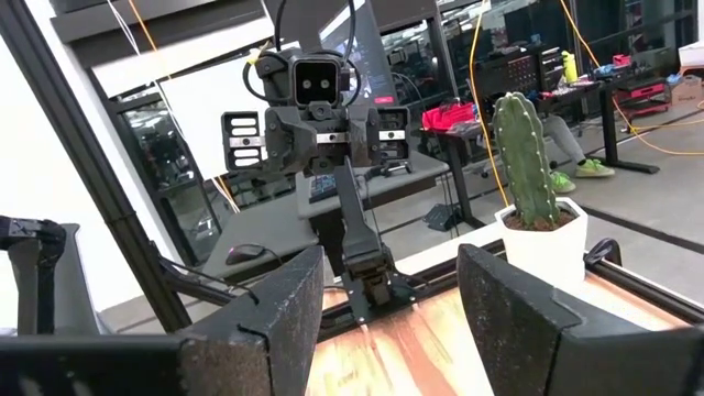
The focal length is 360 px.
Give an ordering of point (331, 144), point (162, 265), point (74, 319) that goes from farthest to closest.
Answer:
point (74, 319), point (162, 265), point (331, 144)

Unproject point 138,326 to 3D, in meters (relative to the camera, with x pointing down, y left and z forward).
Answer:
(1.065, 1.856, 2.953)

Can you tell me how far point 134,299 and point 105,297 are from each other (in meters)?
0.254

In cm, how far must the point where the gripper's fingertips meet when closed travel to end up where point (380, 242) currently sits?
57.6

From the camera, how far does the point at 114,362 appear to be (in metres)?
0.036

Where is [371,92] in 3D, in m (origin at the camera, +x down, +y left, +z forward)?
(-0.333, -0.036, 1.121)

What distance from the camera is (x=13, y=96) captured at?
2502 millimetres

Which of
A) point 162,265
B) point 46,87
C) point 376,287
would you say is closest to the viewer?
point 46,87

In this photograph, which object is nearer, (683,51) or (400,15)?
(400,15)

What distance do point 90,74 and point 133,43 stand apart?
55.4 centimetres

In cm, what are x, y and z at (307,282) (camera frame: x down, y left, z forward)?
(1.9, 1.2, 8.0)

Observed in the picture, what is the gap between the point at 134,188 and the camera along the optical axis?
352.4cm

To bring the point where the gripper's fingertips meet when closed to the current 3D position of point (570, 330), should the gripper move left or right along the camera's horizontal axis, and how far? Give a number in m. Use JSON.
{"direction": "right", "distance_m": 0.025}

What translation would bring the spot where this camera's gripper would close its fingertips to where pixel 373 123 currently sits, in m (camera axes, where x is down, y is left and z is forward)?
(-0.095, -0.003, 0.254)

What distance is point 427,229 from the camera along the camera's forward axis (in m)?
3.065

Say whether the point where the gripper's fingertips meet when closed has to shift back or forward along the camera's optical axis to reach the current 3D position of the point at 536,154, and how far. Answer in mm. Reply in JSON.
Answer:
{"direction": "forward", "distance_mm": 443}

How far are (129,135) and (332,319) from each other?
3647 millimetres

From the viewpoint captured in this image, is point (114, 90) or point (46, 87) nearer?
point (46, 87)

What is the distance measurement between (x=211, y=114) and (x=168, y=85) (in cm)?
45.2

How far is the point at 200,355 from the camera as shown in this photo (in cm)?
3.9

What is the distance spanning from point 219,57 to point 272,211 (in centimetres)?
258.1

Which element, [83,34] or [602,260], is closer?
[602,260]

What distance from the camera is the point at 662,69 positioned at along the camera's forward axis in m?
4.515

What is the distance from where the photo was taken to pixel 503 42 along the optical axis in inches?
155.94

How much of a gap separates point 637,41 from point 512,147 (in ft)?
17.534

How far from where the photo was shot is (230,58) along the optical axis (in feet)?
11.102

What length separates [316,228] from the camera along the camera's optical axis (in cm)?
104.8
